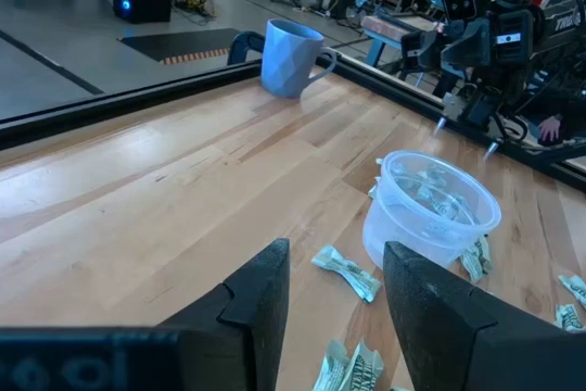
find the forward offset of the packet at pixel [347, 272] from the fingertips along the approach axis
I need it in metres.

The gripper's remaining advance to be level with the packet at pixel [347, 272] is 0.168 m.

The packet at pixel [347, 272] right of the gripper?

Yes.

